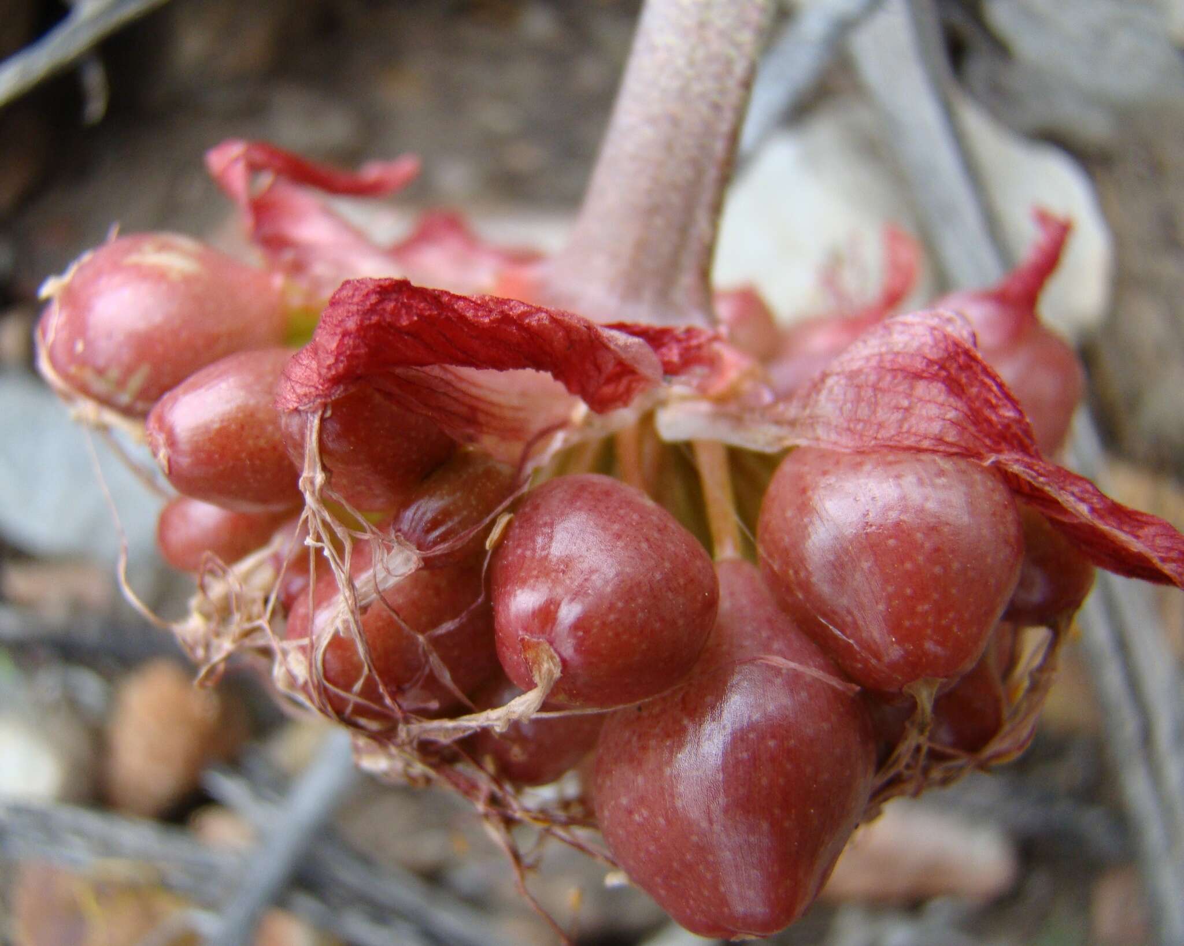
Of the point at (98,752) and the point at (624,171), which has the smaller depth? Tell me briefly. Closer: the point at (624,171)
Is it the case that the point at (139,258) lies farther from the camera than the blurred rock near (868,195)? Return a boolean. False
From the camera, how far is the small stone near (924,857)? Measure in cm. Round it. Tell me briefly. It's about 8cm away.
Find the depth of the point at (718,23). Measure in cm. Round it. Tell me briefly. About 5cm from the camera.
